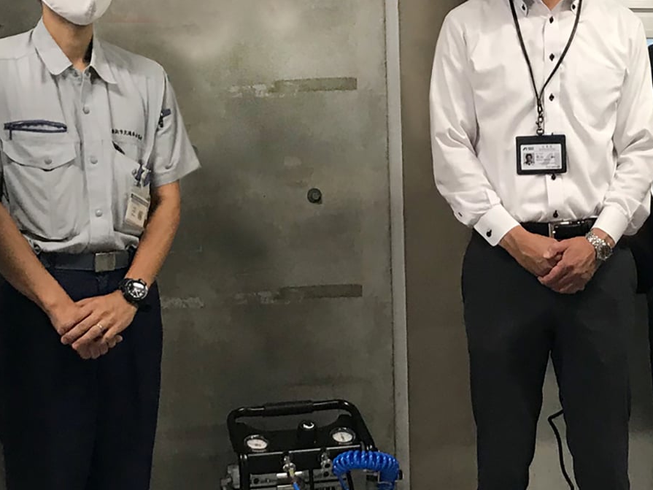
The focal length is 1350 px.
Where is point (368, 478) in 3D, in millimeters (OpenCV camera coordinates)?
(113, 623, 3577)

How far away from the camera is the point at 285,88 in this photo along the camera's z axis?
395 cm

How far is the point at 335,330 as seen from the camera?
158 inches

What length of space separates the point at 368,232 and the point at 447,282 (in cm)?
28

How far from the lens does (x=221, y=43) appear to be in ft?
12.8

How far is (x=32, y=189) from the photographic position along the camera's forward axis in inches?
125

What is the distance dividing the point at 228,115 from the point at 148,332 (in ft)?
2.87

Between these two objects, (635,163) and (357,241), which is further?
(357,241)

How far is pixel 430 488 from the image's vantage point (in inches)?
159

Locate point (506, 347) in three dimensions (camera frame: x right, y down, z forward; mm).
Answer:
(450, 256, 3333)

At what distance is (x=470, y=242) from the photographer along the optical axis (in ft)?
11.4

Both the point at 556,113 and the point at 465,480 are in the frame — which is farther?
the point at 465,480

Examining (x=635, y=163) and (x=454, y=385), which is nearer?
(x=635, y=163)

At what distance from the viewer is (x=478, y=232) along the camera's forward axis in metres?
3.35

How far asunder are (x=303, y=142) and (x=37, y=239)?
3.35ft

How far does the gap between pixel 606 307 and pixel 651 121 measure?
0.49 metres

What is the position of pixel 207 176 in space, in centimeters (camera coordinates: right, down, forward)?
(-33, -19, 391)

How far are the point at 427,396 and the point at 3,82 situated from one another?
1559mm

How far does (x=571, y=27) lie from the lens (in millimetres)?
3403

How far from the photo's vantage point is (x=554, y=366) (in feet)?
11.1

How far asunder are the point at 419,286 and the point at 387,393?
0.34m
